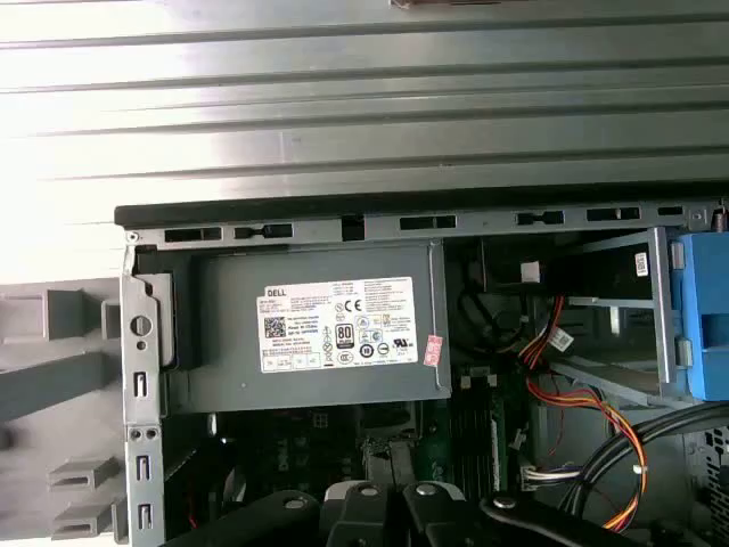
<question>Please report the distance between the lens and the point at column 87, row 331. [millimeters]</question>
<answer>369 millimeters</answer>
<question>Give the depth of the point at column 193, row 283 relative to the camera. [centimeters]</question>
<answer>21.7 centimeters</answer>
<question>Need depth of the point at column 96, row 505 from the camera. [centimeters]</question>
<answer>36.1 centimeters</answer>
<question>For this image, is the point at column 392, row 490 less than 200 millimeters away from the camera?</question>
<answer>Yes</answer>
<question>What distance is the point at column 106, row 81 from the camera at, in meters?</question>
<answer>0.381 meters</answer>
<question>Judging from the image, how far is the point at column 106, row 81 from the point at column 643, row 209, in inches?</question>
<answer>16.4 inches</answer>
